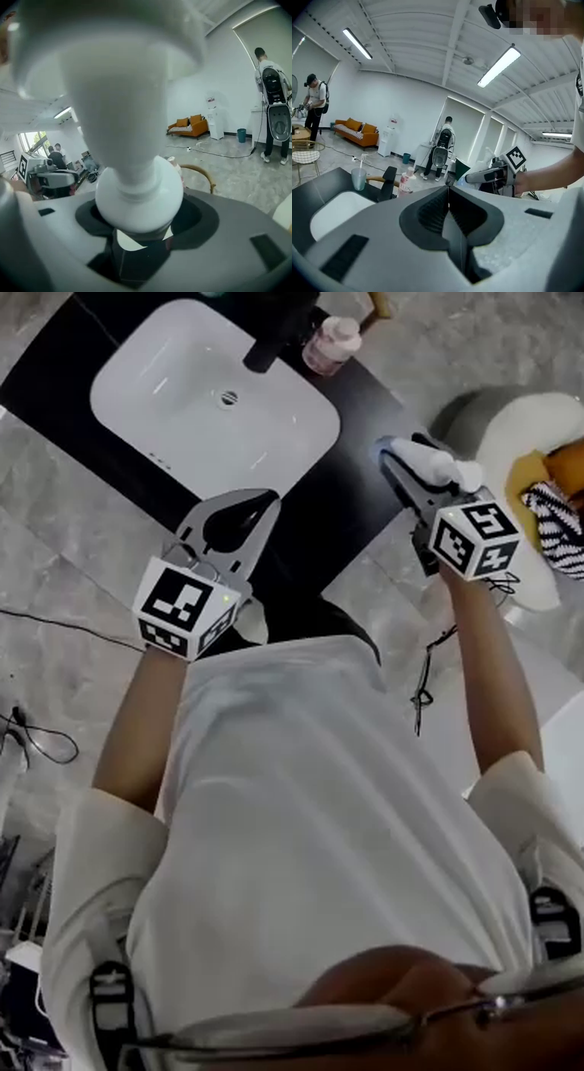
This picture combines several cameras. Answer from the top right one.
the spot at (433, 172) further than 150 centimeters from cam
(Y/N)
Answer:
Y
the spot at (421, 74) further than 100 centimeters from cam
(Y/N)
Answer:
Y
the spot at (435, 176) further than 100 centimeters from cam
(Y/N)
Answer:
Y
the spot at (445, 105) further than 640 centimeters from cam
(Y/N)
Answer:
N
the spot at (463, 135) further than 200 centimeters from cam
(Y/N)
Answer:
Y
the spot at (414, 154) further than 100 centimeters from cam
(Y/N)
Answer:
Y
